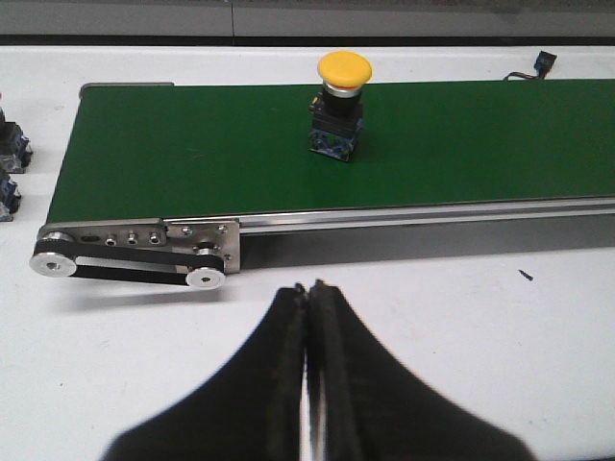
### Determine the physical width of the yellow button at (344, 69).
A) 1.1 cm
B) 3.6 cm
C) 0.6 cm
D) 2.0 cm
B)

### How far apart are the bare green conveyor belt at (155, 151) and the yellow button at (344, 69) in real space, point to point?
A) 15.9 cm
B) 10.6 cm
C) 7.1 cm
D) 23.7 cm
A)

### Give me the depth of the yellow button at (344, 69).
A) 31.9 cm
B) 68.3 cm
A)

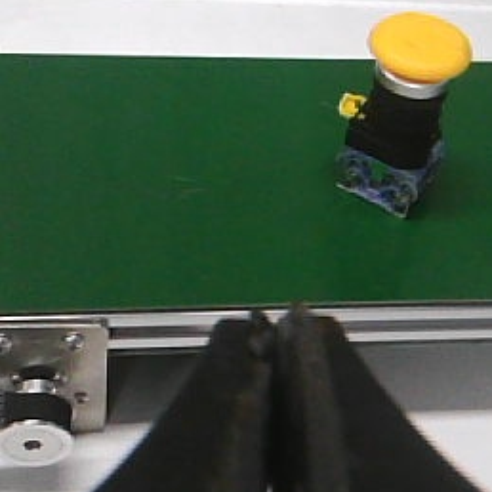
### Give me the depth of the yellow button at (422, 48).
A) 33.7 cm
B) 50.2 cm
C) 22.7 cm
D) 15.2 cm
A)

